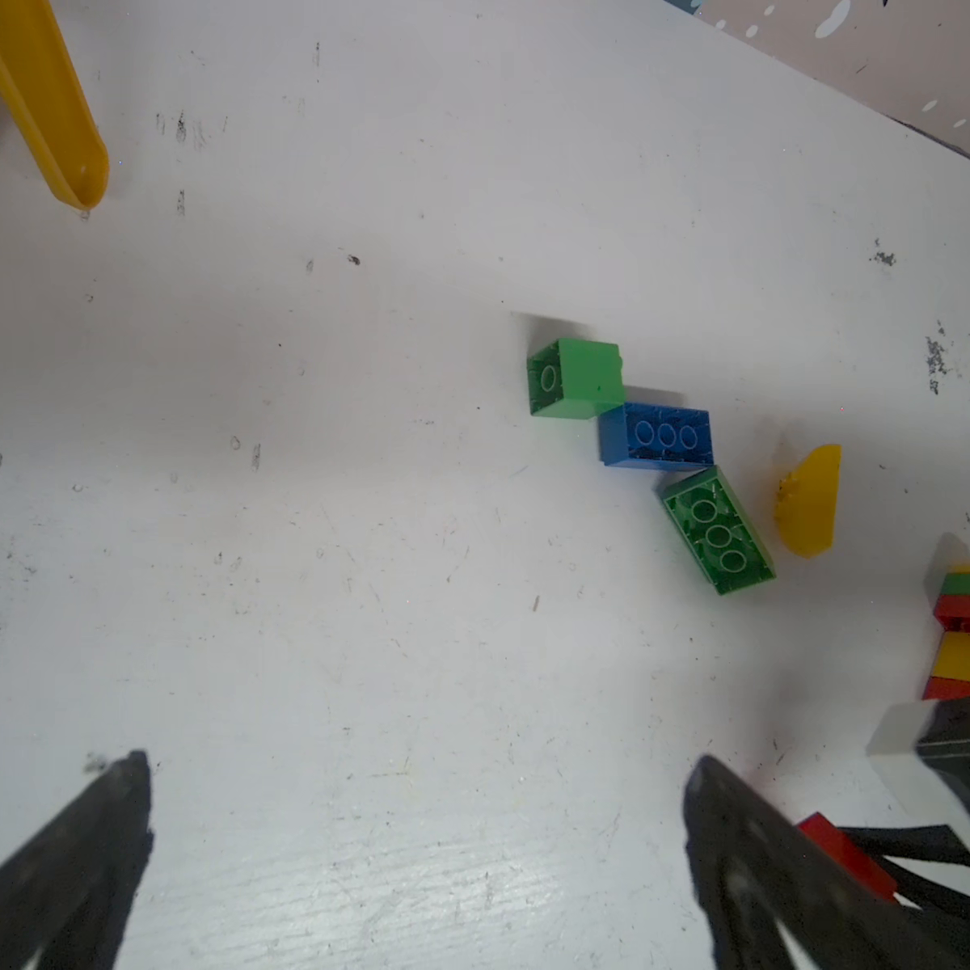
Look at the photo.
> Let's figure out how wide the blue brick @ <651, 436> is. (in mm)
Roughly 34mm.
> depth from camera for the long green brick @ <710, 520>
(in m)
I'd say 0.310m.
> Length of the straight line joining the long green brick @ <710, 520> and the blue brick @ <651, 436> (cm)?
Around 5.7cm.
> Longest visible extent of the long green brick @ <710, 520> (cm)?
Approximately 6.9cm.
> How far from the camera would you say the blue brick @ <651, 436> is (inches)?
The blue brick @ <651, 436> sits about 12.0in away.
